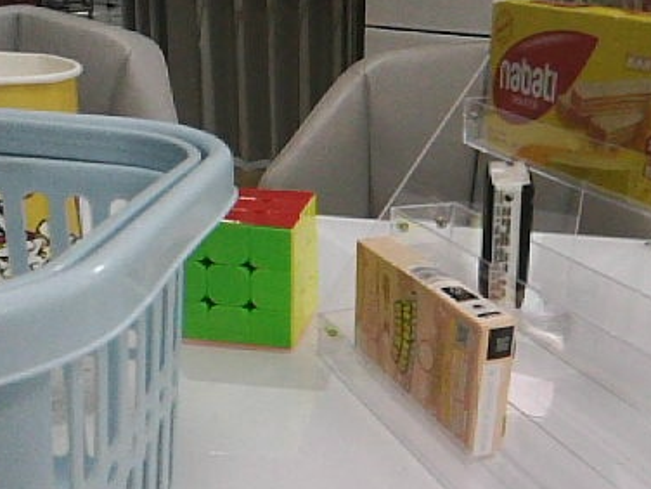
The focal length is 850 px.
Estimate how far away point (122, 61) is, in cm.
101.6
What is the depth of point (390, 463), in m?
0.484
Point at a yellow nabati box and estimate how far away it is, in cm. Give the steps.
Location: (639, 104)
Edge pixels: (620, 192), (640, 14)
Size in the image = sqrt((640 - 620)**2 + (192 - 14)**2) = 179 px
Real size ~ 8.9 cm
Depth = focal length * real size / size in the image = 850 * 8.9 / 179 = 42.3 cm
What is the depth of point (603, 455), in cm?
50.5
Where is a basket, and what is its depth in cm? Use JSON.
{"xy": [25, 371], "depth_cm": 19.6}
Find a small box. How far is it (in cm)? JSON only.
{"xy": [444, 342], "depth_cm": 48.5}
